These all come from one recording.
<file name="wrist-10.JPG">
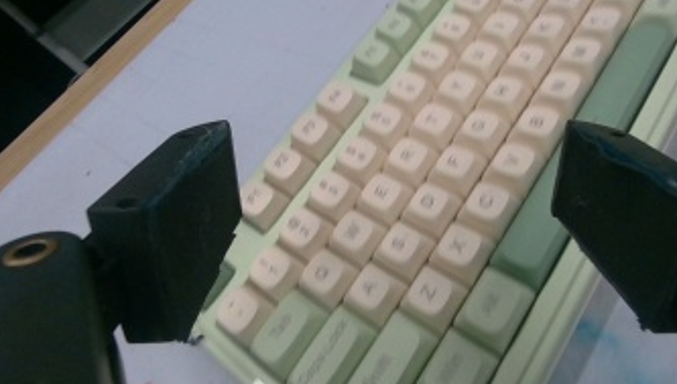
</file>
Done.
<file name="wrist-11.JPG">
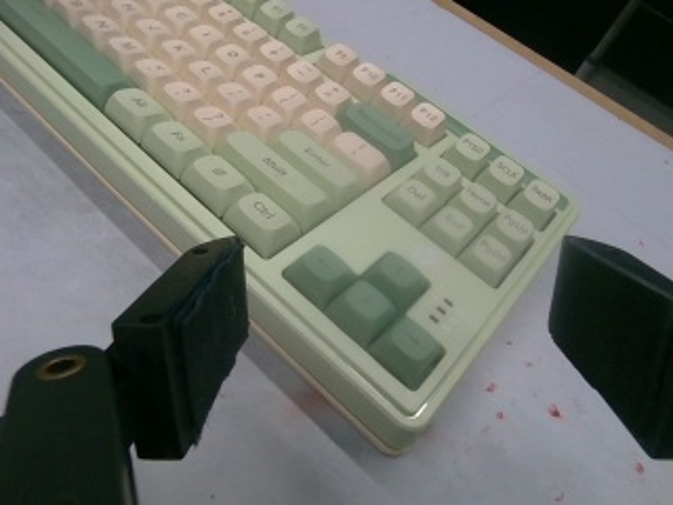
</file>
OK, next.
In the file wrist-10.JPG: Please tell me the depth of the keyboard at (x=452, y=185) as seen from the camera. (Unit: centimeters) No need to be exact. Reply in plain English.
It's 16 cm away.
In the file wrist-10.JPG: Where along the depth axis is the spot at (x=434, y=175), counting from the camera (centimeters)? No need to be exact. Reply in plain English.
Depth: 17 cm.
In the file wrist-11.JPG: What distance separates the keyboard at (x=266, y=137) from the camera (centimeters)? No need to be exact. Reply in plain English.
About 19 cm.
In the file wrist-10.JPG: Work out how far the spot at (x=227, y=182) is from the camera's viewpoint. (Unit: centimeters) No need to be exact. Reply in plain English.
Close to 10 cm.
